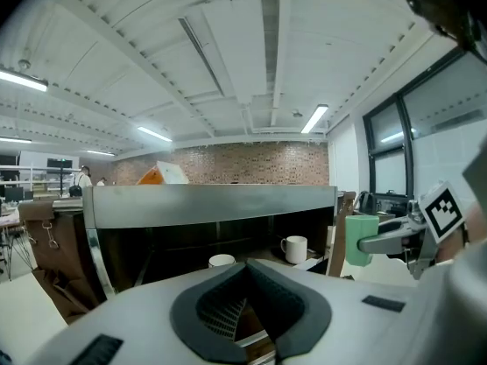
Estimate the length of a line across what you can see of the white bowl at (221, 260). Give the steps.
True size ≈ 7.4 cm
Opposite edges: (209, 262), (234, 257)
Apparent size = √((234 - 209)² + (262 - 257)²) = 25 px
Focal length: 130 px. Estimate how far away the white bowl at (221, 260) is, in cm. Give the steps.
Distance = focal length × true size / apparent size = 130 × 7.4 / 25 = 38.5 cm
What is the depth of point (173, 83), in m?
1.677
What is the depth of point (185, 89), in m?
1.881
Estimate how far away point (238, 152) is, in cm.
379.8
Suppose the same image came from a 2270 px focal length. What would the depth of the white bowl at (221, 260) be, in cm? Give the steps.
Distance = focal length × true size / apparent size = 2270 × 7.4 / 25 = 671.9 cm
